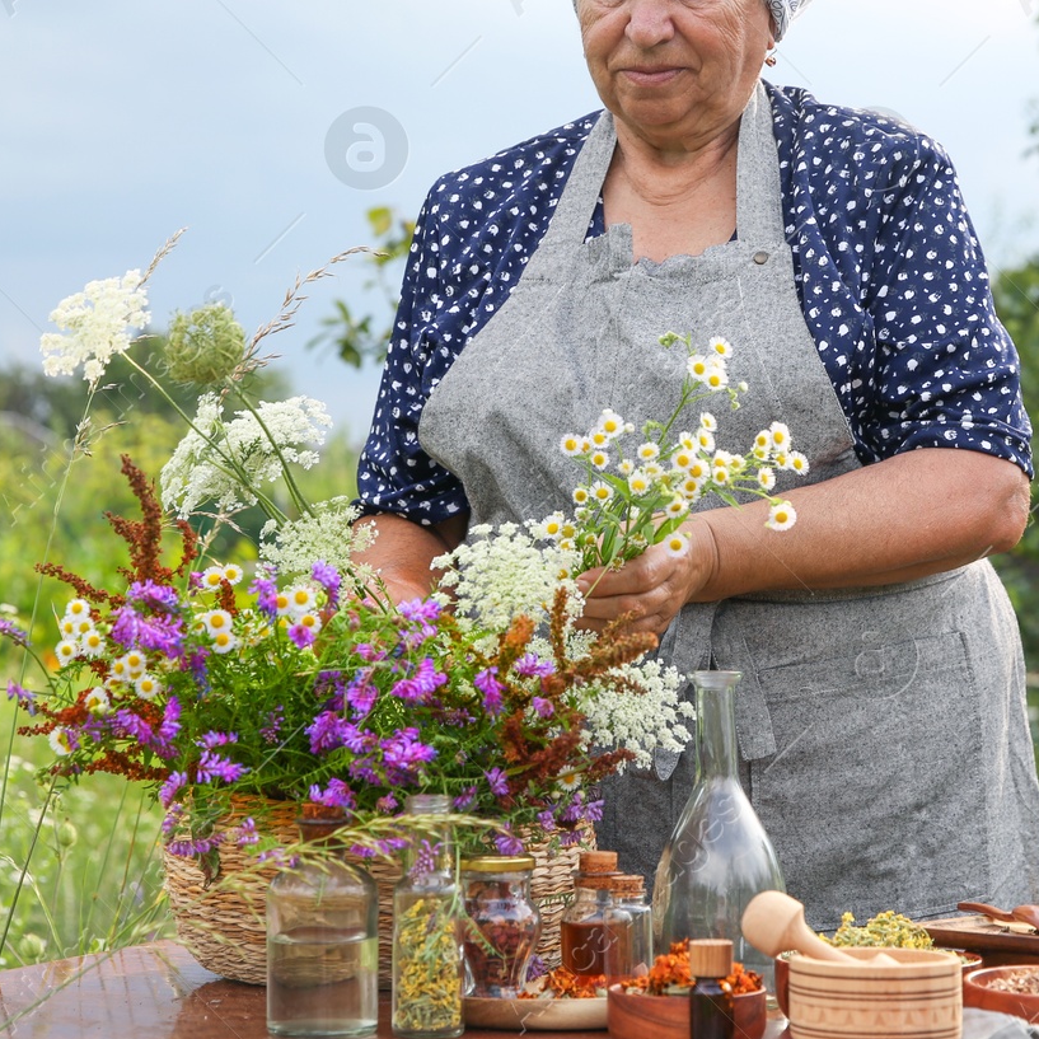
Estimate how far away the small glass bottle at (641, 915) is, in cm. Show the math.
Edge pixels: (629, 873), (638, 975)
Physical size: about 9.4 cm
Size in pixels = sqrt((638 - 629)^2 + (975 - 873)^2) = 102 px
Focal length: about 1870 px
Depth = focal length * physical size / size in pixels = 1870 * 9.4 / 102 = 172.3 cm
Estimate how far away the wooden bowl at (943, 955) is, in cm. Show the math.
Edge pixels: (773, 987), (981, 960)
Physical size: about 17.9 cm
Size in pixels = sqrt((981 - 773)^2 + (987 - 960)^2) = 210 px
Depth = focal length * physical size / size in pixels = 1870 * 17.9 / 210 = 159.4 cm
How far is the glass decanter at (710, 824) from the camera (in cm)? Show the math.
Edge pixels: (733, 671), (686, 940)
Physical size: about 24.3 cm
Size in pixels = sqrt((733 - 686)^2 + (940 - 671)^2) = 273 px
Depth = focal length * physical size / size in pixels = 1870 * 24.3 / 273 = 166.5 cm
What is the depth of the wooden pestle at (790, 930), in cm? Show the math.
Edge pixels: (767, 890), (888, 964)
Physical size: about 11.8 cm
Size in pixels = sqrt((888 - 767)^2 + (964 - 890)^2) = 142 px
Depth = focal length * physical size / size in pixels = 1870 * 11.8 / 142 = 155.4 cm
